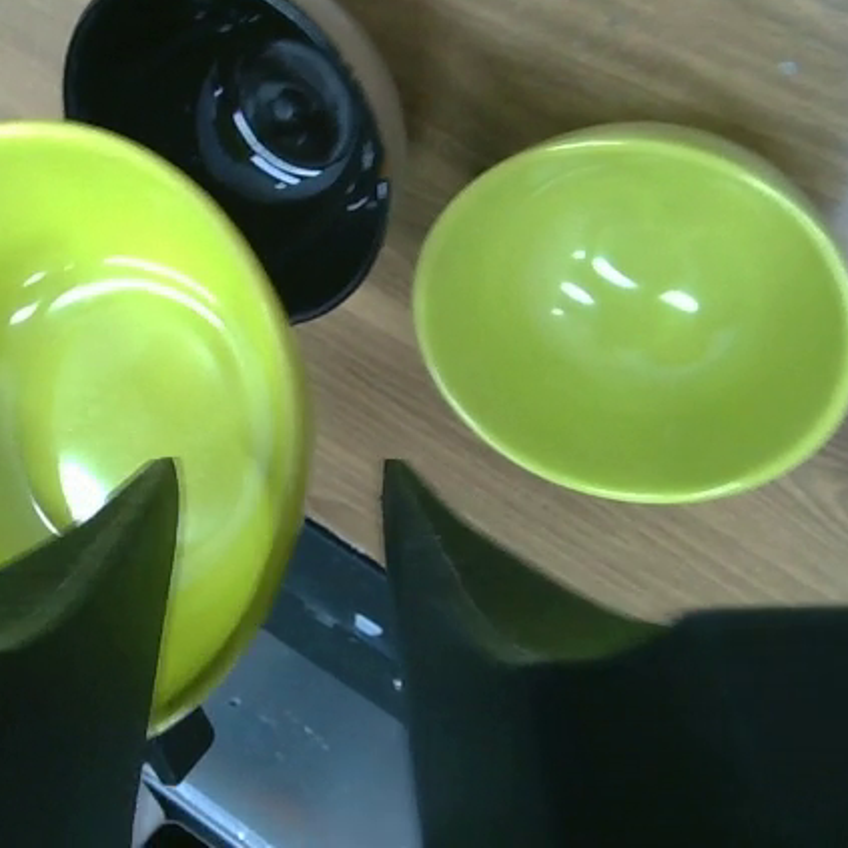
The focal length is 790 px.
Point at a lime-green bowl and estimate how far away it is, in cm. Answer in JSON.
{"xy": [640, 321], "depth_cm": 23.7}
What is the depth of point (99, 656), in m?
0.085
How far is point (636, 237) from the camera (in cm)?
22.3
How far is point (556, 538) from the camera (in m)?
0.340
